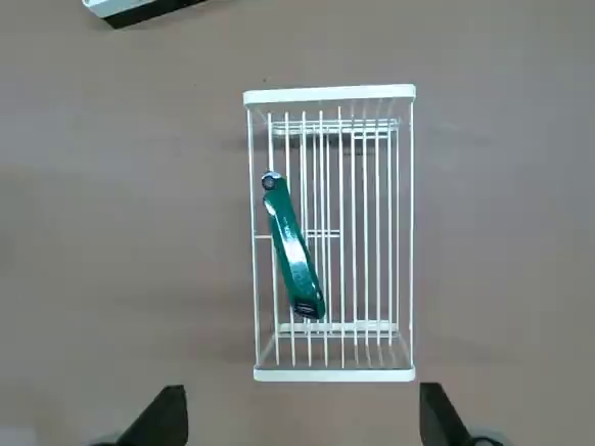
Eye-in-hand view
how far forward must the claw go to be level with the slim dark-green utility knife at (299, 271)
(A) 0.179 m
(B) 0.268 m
B
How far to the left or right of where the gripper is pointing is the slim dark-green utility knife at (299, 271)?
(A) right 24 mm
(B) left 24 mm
B
